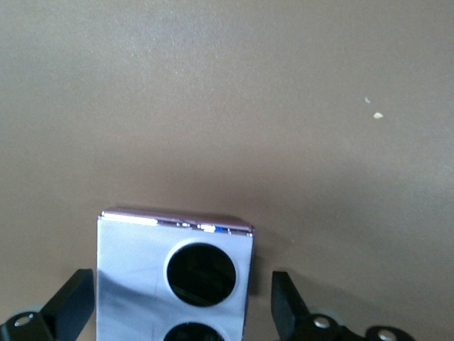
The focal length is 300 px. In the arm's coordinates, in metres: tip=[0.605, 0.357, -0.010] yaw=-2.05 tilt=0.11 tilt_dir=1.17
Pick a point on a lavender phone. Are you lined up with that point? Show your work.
Lavender phone: at (174, 284)
Where the gripper would land: (185, 278)
Error right in the image ≈ -0.001 m
Error up in the image ≈ 0.008 m
Image right, in the arm's axes = (cos(yaw), sin(yaw)) = (cos(-2.05), sin(-2.05)) = (-0.461, -0.887)
Image up, in the arm's axes = (-sin(yaw), cos(yaw)) = (0.887, -0.461)
Move = error right × image right + error up × image up = -0.001 × (-0.461, -0.887) + 0.008 × (0.887, -0.461) = (0.008, -0.003) m
New position = tip + move = (0.605, 0.357) + (0.008, -0.003) = (0.613, 0.354) m
Distance to move = √(0.008² + (-0.003)²) = 0.009 m
Lined up (within 0.02 m)? 0.009 < 0.02, so yes
